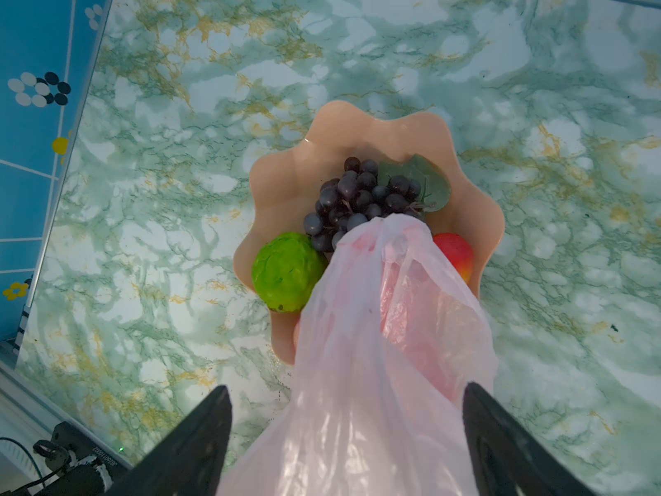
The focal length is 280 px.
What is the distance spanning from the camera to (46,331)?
0.478m

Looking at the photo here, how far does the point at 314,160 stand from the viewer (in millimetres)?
295

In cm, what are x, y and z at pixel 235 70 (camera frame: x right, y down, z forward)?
(-12.3, -21.8, 36.4)

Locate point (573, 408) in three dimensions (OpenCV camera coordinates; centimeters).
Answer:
(23.9, 14.8, 26.2)

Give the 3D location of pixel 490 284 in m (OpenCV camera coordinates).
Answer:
(0.167, 0.036, 0.281)

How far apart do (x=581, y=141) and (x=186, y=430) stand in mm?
362

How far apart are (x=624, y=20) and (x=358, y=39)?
25.7 centimetres

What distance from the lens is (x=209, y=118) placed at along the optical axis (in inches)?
14.86

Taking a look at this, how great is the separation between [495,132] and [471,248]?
136mm

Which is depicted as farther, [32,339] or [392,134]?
[32,339]

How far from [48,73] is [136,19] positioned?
0.590 ft

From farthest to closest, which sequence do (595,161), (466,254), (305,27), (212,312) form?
(212,312)
(305,27)
(595,161)
(466,254)

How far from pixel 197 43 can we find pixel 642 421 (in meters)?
0.642

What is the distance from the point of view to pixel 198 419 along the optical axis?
0.079 meters

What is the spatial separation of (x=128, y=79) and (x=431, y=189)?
0.460 m

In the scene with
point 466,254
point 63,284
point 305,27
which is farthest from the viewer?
point 63,284

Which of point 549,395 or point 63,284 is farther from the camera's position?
point 63,284

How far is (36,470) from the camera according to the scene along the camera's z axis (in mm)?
484

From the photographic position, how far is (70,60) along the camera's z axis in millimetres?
476

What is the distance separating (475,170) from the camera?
0.282 meters

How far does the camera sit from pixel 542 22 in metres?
0.260

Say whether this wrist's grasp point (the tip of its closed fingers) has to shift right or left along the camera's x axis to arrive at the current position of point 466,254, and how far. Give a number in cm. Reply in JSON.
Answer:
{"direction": "right", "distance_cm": 10.6}

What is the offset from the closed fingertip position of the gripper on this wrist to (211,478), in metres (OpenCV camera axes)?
(-0.040, 0.016, -0.009)

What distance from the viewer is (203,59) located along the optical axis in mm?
378

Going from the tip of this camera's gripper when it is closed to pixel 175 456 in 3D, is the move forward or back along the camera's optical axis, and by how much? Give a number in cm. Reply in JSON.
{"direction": "back", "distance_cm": 2.7}

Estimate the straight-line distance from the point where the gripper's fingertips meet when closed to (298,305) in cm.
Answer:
16.0

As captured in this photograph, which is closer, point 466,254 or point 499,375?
point 466,254
